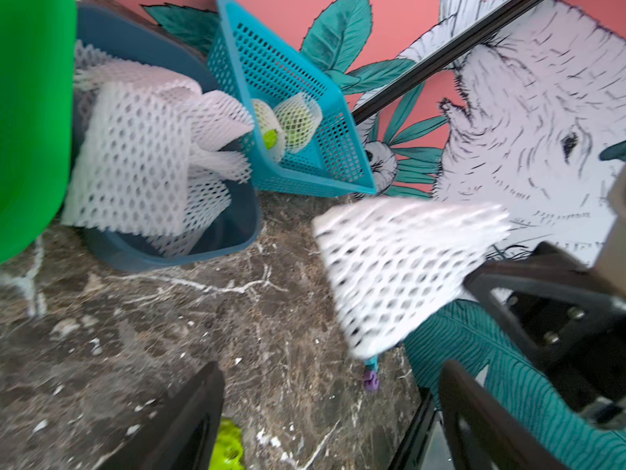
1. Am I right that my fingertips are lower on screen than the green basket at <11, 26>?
yes
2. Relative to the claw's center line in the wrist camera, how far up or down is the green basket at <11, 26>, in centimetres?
up 11.9
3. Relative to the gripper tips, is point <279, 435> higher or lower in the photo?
lower
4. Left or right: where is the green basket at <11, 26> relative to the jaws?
left
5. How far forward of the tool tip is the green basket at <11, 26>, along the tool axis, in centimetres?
18.8
